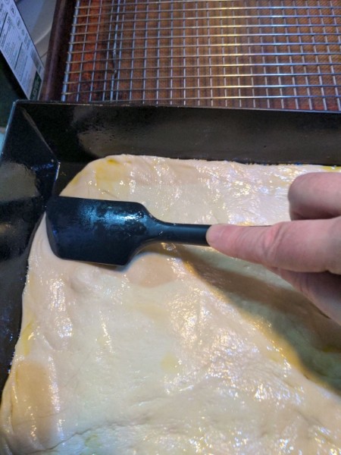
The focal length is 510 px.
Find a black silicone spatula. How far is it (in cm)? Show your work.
Pixel: (110, 230)
Edges: (46, 227), (205, 234)
Size in pixels = √((205 − 46)² + (234 − 227)²) = 159 px
Real size ≈ 9.0 cm
Depth = focal length × real size / size in pixels = 510 × 9.0 / 159 = 28.9 cm
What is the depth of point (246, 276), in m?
0.285
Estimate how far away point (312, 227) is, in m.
0.209
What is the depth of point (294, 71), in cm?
36.7
